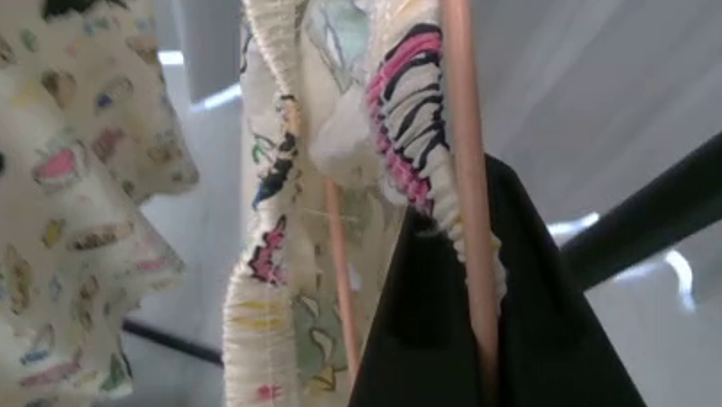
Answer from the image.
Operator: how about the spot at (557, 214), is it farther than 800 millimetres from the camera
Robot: yes
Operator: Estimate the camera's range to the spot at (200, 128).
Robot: 1191 millimetres
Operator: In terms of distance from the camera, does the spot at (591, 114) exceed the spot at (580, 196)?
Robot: no
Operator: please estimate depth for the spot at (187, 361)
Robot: 1010 millimetres
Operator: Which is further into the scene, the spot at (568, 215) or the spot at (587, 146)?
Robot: the spot at (568, 215)
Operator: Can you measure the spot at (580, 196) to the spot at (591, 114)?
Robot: 284 millimetres
